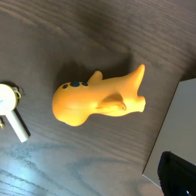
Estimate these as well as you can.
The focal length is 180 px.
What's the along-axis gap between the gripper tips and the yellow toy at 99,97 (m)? About 0.15 m.
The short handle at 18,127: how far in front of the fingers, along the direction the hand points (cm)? About 16 cm.
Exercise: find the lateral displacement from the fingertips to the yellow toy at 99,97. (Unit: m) 0.04 m right.
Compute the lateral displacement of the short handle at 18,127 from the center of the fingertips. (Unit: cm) 9 cm left.
